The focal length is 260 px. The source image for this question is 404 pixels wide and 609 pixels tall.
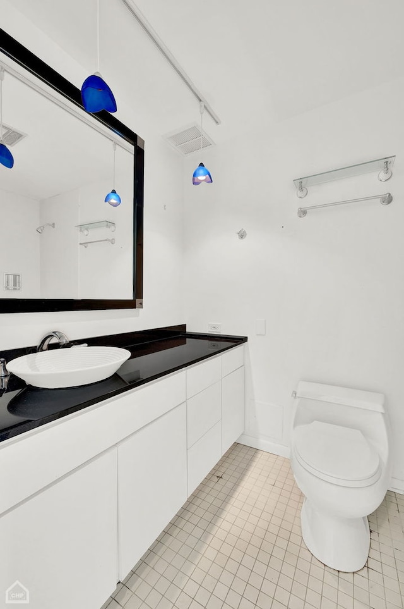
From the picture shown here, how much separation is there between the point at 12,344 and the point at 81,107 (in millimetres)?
1314

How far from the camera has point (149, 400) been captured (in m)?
1.14

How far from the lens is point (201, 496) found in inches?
64.6

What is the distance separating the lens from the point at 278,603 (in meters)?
1.06

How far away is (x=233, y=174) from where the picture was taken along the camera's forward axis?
216 cm

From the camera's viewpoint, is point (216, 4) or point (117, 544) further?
point (216, 4)

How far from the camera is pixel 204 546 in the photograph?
131 centimetres

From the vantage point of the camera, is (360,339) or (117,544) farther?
(360,339)

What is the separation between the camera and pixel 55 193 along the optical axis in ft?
4.44

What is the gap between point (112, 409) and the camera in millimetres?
967

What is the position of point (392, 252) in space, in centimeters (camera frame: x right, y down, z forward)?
(117, -32, 161)

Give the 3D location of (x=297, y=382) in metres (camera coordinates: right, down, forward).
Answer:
(0.70, 0.57, 1.92)

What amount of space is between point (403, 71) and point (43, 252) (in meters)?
2.27

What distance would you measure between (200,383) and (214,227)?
1.34 m

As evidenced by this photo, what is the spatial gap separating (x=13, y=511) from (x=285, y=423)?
1.75m

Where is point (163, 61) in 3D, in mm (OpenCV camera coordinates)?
(-212, -1326, 1440)

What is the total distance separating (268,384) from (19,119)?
2.16 metres

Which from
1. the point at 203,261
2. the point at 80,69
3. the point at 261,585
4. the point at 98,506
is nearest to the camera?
the point at 98,506

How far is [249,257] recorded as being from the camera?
209cm

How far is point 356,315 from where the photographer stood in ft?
5.65

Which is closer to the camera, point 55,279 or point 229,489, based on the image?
point 55,279

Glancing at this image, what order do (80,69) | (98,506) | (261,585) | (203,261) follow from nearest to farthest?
(98,506)
(261,585)
(80,69)
(203,261)

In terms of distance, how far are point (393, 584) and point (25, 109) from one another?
2.67 metres
